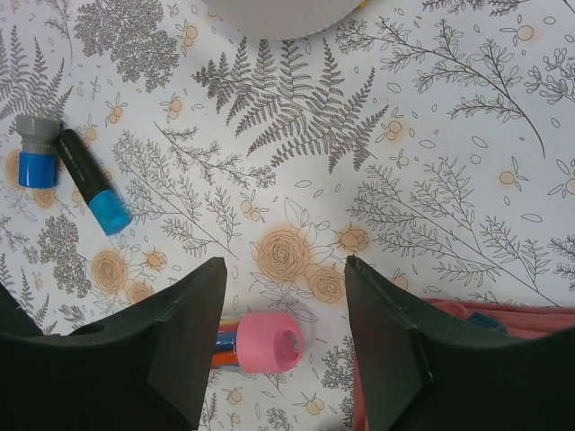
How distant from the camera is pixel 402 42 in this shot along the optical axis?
23.8cm

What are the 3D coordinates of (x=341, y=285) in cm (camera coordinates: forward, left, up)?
(26.1, -4.0, -4.9)

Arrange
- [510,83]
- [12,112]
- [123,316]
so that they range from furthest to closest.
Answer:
1. [12,112]
2. [510,83]
3. [123,316]

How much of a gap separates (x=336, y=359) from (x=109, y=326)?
22.0 cm

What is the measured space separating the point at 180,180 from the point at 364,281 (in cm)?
22.3

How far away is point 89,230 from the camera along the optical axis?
33.0 cm

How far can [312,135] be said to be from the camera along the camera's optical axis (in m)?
0.261

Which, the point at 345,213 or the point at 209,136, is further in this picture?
the point at 209,136

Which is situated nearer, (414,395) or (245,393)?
(414,395)

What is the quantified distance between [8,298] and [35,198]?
0.372 ft

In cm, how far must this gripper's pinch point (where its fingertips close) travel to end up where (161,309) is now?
6.8

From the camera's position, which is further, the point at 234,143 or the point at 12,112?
the point at 12,112

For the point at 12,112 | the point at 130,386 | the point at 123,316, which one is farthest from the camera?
the point at 12,112

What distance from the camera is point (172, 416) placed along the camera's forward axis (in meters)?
0.083

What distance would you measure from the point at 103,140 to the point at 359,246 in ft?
0.808

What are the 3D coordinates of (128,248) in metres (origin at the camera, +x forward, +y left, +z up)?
(0.317, 0.144, -0.026)

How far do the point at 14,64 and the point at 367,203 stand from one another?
369 mm

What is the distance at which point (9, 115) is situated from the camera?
1.158ft

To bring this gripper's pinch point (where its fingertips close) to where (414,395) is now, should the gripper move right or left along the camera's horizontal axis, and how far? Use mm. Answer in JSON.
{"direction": "right", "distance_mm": 26}

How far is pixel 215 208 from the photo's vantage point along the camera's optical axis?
0.947 feet

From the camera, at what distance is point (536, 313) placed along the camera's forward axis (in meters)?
0.214

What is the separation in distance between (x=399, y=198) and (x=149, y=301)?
0.193m

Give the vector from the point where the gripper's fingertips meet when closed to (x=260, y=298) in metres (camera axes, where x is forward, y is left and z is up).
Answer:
(0.132, 0.020, -0.044)

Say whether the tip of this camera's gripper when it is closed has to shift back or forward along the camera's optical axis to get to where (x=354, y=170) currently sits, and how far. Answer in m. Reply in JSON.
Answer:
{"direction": "forward", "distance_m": 0.104}

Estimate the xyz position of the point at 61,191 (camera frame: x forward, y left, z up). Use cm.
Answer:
(33.8, 21.9, 2.7)

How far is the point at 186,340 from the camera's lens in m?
0.093

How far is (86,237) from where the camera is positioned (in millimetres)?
332
